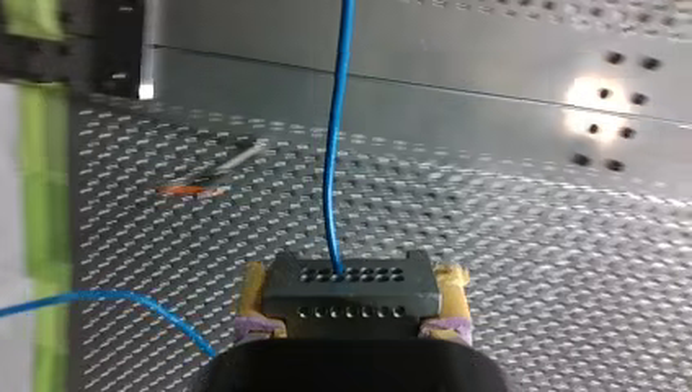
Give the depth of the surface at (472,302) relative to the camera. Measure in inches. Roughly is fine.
About 20 in.
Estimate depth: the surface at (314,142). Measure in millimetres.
About 473 mm.
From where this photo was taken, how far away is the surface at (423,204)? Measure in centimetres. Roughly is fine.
About 48 cm.
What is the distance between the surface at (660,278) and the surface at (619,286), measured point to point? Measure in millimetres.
About 38 mm.
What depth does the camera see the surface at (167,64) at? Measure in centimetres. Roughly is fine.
About 47 cm.
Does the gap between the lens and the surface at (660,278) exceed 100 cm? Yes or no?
No.
